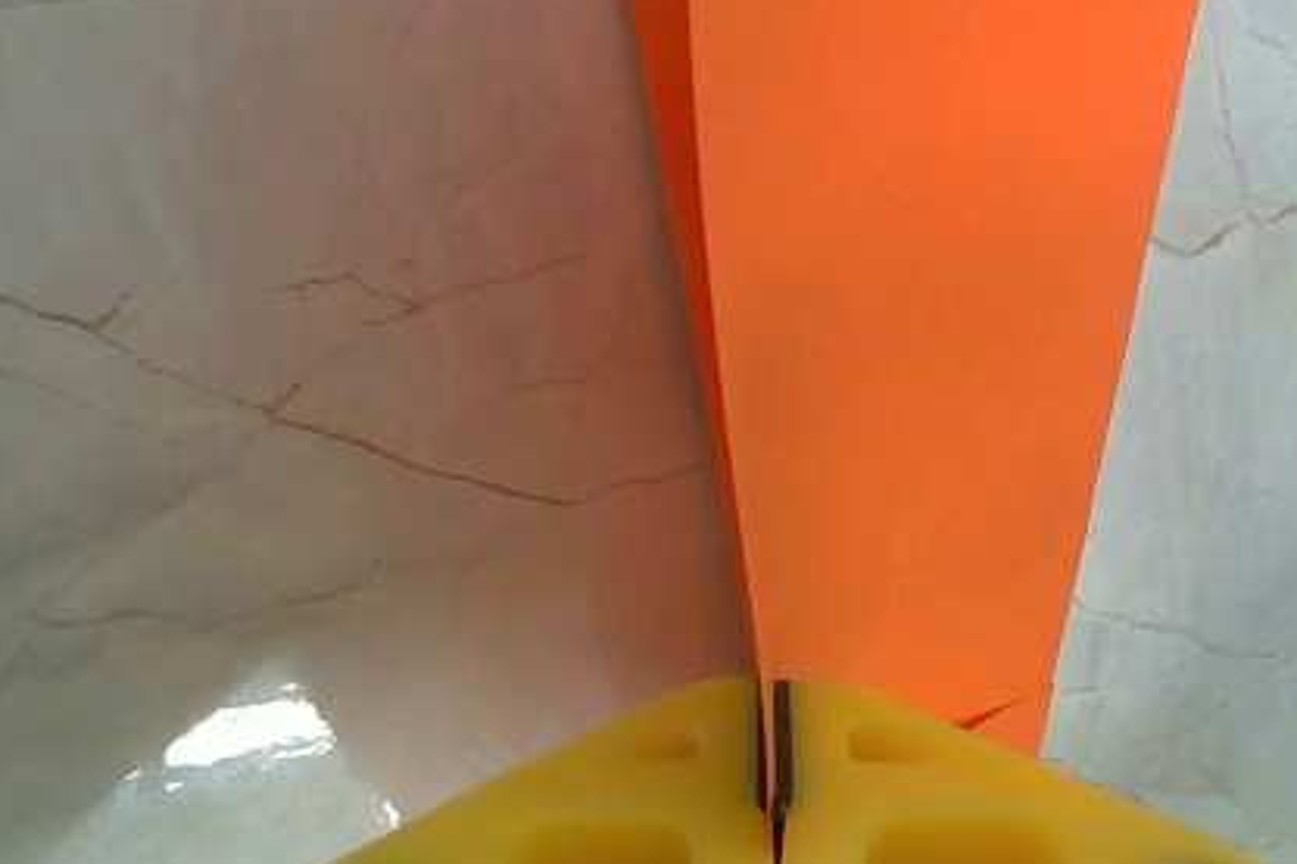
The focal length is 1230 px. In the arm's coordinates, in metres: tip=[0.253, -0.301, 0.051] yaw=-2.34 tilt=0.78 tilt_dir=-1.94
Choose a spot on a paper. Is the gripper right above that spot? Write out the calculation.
Paper: at (927, 160)
Spot straight below the gripper: (543, 613)
Offset right in the picture ≈ 0.049 m
Offset up in the picture ≈ 0.040 m
Picture right, in the arm's axes = (cos(yaw), sin(yaw)) = (cos(-2.34), sin(-2.34)) = (-0.696, -0.718)
Picture up, in the arm's axes = (-sin(yaw), cos(yaw)) = (0.718, -0.696)
Move = offset right × picture right + offset up × picture up = 0.049 × (-0.696, -0.718) + 0.040 × (0.718, -0.696) = (-0.005, -0.063) m
Goal = tip + move = (0.253, -0.301) + (-0.005, -0.063) = (0.248, -0.364) m
Distance to move = √((-0.005)² + (-0.063)²) = 0.063 m
Lined up (within 0.02 m)? 0.063 ≥ 0.02, so no
